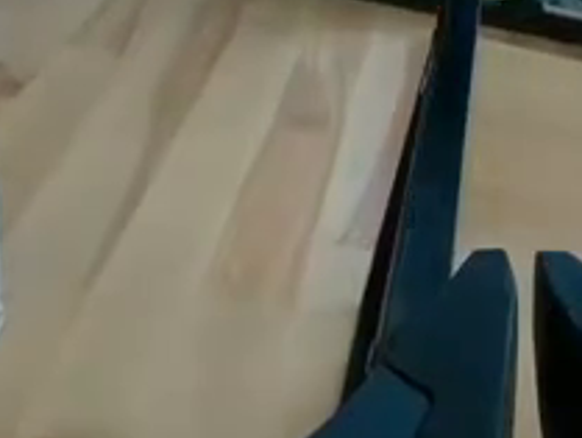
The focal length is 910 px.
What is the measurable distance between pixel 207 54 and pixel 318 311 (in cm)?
22.8

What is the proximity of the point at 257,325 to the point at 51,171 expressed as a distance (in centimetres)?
14.2

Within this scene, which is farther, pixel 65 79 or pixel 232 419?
pixel 65 79

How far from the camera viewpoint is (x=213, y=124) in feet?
1.715

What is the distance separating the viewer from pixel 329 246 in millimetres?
451

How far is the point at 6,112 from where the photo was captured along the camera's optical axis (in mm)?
507

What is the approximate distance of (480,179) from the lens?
257 millimetres

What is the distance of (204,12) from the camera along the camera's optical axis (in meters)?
0.625

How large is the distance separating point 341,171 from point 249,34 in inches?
6.07

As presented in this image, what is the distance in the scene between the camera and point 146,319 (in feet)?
1.324

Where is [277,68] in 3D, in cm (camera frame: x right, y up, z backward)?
(-0.7, 9.6, -57.9)

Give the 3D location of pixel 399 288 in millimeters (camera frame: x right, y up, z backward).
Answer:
(21, -13, -171)

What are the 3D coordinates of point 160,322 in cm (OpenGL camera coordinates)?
(-5.3, -4.3, -40.3)

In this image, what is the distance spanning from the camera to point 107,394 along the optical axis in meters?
0.371

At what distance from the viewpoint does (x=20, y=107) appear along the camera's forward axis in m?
0.514

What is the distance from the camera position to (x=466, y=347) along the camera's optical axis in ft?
0.256

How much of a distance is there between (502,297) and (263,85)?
0.483 metres

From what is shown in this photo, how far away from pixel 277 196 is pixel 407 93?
14.3cm

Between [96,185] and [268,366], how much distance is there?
0.467 feet
